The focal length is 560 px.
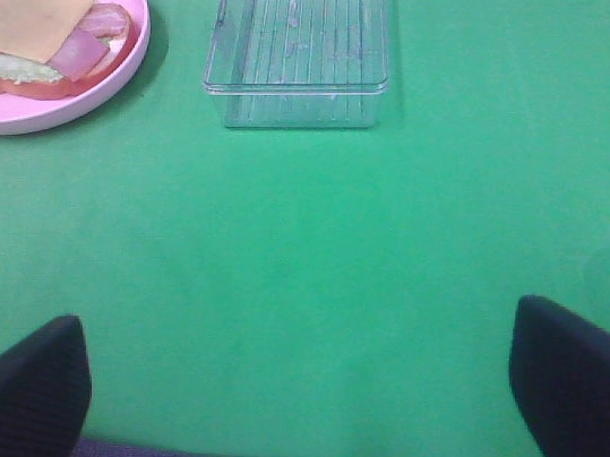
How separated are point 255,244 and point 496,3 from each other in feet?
0.99

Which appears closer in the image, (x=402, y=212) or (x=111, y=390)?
(x=111, y=390)

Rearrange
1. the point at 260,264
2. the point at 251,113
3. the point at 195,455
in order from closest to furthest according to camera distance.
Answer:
the point at 195,455
the point at 260,264
the point at 251,113

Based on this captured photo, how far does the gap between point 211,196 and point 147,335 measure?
0.10 metres

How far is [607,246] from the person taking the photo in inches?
14.16

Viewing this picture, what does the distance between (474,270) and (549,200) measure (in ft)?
0.25

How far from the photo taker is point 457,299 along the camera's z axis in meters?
0.35

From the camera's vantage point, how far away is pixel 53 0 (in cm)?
47.0

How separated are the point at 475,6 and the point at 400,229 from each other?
235 mm

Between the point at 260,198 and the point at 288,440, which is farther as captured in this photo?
the point at 260,198

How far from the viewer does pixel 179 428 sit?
315 millimetres

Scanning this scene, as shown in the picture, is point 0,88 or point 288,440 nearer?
point 288,440

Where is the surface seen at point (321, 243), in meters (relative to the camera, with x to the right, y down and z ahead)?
(0.011, 0.010, 0.371)

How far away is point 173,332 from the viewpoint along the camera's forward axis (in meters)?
0.34

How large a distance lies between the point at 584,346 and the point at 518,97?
0.37m

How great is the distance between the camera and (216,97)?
0.41m

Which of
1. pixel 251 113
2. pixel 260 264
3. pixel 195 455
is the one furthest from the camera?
pixel 251 113

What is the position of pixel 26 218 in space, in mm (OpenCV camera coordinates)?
(-194, -7, 392)

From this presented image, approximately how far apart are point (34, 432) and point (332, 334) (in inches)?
9.84

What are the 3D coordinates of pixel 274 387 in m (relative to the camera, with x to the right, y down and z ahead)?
(-0.017, 0.089, 0.324)

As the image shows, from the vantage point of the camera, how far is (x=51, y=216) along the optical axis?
0.39m

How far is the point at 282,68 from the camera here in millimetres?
457

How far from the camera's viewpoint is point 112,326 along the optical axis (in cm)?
34.8
